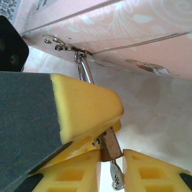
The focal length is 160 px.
delta to the key seen at column 116, row 176 (gripper frame): 2 mm right / 9 mm down / 6 mm back.
